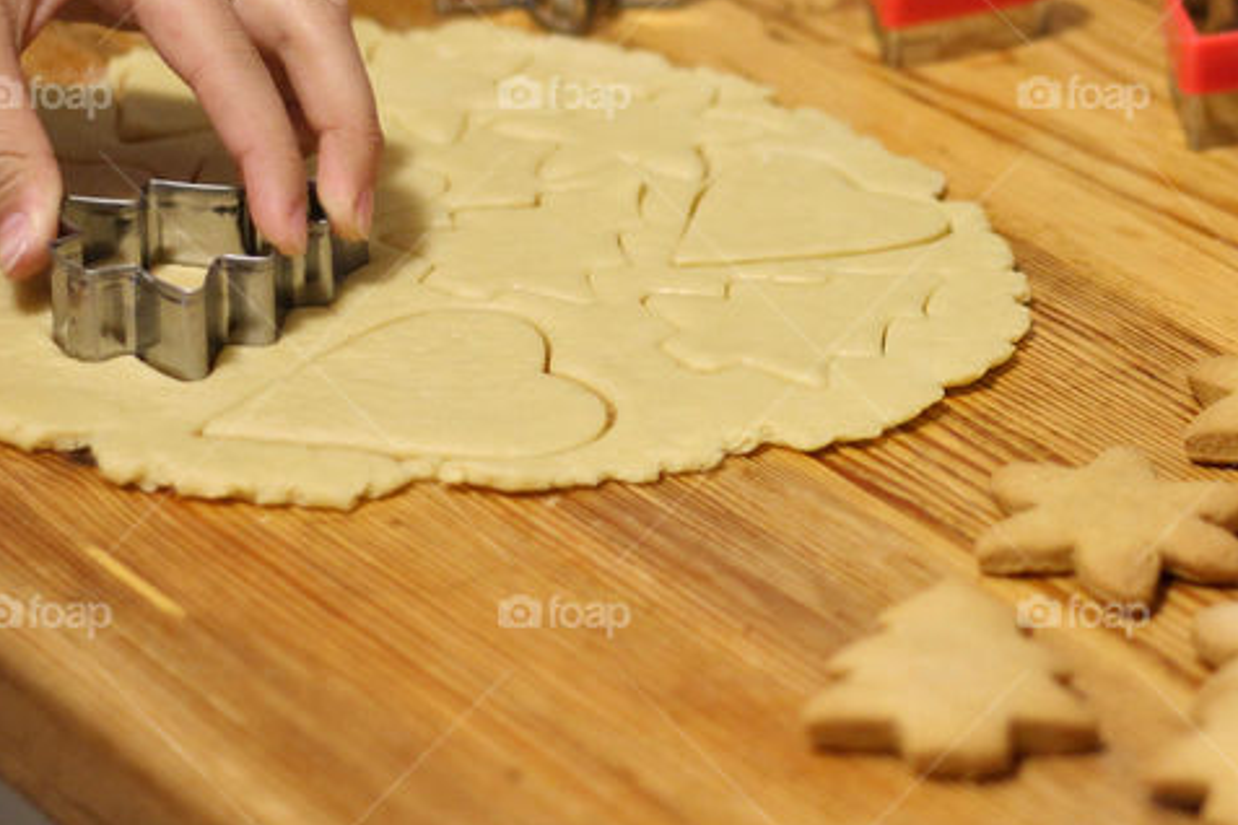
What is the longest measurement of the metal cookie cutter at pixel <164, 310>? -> 0.063 m.
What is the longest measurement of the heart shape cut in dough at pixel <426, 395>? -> 0.078 m.
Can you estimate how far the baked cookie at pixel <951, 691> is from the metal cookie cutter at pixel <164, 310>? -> 0.188 m.
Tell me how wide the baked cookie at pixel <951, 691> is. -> 0.047 m.
